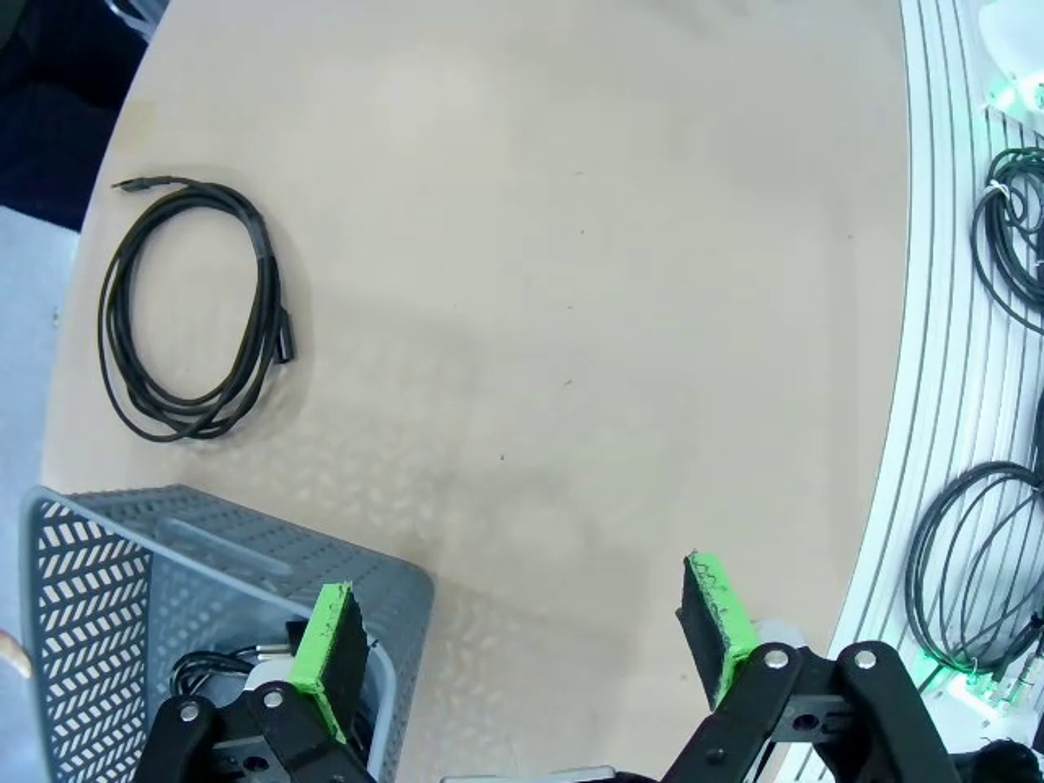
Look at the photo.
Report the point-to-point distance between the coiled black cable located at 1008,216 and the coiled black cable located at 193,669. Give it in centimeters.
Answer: 84.0 cm
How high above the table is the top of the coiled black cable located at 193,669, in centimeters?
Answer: 2.9 cm
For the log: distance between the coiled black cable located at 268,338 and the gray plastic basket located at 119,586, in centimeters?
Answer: 19.8 cm
